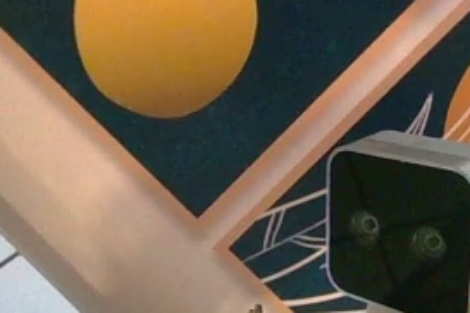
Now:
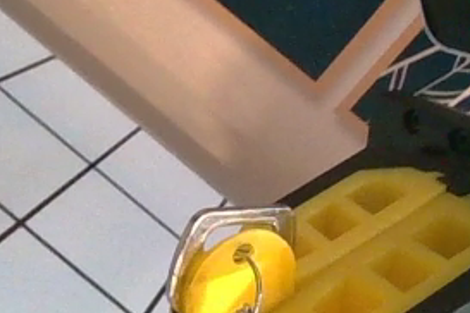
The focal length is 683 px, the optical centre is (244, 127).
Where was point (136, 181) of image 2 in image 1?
[9, 309]
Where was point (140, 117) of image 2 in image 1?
[19, 241]
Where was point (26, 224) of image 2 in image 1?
out of view
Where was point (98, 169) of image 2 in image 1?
out of view
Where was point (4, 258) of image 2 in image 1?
out of view
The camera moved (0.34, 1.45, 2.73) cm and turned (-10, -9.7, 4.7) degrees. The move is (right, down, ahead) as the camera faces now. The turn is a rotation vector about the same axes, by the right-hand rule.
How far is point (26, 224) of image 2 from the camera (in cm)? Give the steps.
In image 1: out of view, so can't triangulate
Estimated depth: about 43.7 cm
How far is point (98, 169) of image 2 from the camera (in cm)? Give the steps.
In image 1: out of view, so can't triangulate
Estimated depth: about 52.9 cm
